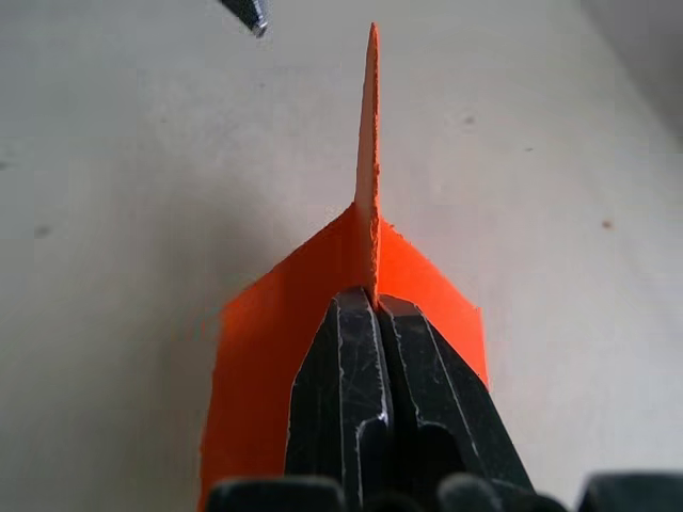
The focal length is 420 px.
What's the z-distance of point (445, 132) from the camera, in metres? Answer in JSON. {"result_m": 0.192}
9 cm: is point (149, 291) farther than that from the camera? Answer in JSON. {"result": true}
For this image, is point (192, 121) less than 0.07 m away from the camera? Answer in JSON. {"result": false}
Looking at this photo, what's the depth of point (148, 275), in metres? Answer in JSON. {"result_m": 0.151}
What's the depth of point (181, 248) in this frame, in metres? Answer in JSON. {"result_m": 0.157}
